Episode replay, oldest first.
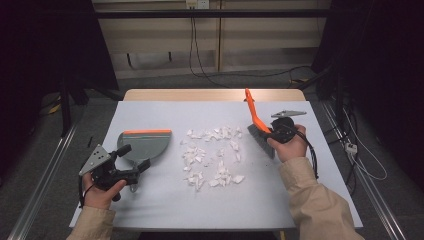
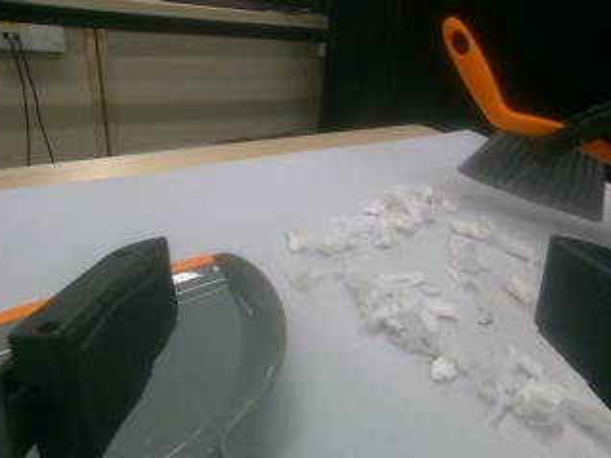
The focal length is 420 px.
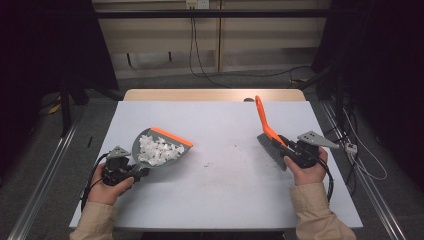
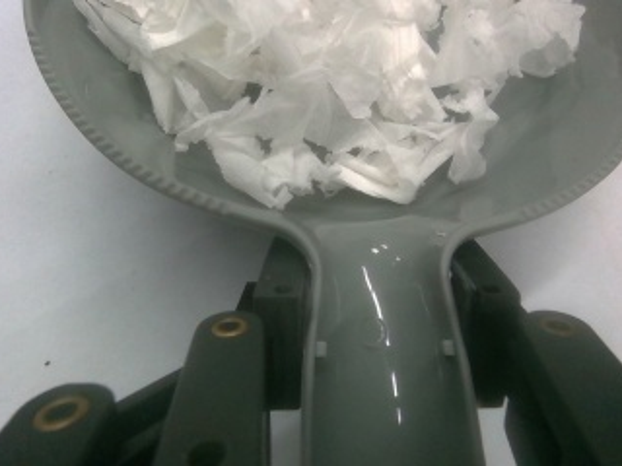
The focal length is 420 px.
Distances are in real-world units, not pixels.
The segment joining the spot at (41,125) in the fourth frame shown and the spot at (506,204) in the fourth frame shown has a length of 16.0 centimetres.
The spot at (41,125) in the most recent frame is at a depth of 15.6 centimetres.
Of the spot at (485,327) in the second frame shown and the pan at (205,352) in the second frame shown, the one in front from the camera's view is the pan at (205,352) in the second frame shown.
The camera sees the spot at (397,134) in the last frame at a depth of 13.3 centimetres.
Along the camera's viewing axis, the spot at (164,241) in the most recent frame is 14.3 centimetres out.
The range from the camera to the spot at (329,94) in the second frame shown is 163.6 centimetres.
